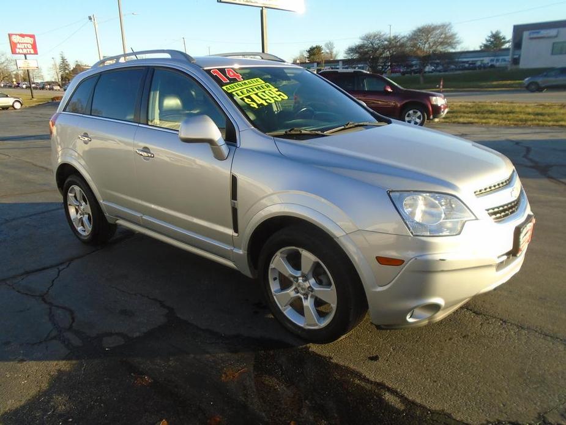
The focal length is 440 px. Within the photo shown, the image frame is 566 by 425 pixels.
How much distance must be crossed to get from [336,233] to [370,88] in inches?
479

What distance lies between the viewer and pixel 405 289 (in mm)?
2428

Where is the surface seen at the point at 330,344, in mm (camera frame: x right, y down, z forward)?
(317, 886, 2980)

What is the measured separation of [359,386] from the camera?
255 centimetres

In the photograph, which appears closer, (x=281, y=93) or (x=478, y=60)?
(x=281, y=93)

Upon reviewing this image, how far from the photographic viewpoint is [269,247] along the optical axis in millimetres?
2955

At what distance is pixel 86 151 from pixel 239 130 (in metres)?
2.07

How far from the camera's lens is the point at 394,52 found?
202 feet

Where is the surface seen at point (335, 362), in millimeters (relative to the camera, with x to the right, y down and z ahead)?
(326, 937, 2779)

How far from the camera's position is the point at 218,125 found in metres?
3.32

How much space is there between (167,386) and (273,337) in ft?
2.59

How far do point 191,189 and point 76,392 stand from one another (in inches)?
60.5

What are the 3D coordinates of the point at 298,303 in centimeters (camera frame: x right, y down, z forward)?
(11, 62, 303)

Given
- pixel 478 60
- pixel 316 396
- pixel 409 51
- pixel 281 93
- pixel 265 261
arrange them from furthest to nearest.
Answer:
pixel 478 60
pixel 409 51
pixel 281 93
pixel 265 261
pixel 316 396

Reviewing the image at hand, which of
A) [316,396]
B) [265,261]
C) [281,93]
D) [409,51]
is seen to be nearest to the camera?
[316,396]

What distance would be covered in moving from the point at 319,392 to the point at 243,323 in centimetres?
93

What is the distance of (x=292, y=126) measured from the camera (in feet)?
10.8

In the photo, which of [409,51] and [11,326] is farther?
[409,51]

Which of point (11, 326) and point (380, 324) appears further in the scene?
point (11, 326)

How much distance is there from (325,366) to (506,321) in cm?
140

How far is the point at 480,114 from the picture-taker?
51.6 ft

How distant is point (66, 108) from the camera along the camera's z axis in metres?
4.88

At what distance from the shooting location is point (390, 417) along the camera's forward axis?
230 cm
